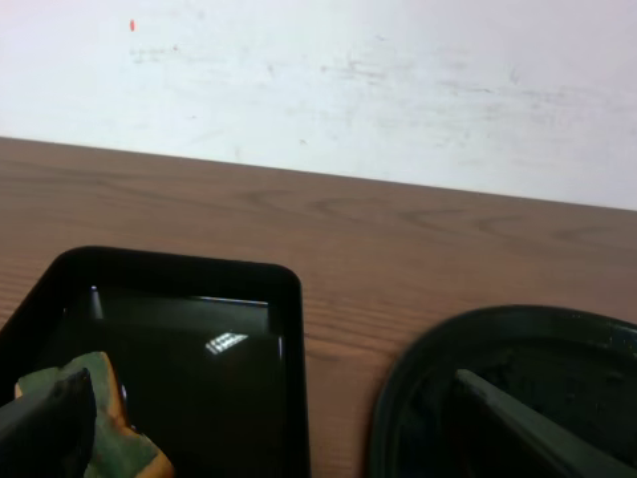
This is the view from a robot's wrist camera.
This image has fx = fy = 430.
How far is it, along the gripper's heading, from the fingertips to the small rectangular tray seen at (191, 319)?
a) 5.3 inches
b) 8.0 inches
b

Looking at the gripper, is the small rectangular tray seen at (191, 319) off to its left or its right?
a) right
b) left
b

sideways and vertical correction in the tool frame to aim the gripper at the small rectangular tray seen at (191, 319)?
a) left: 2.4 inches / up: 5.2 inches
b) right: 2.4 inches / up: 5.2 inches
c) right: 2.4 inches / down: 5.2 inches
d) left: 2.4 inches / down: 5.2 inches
d

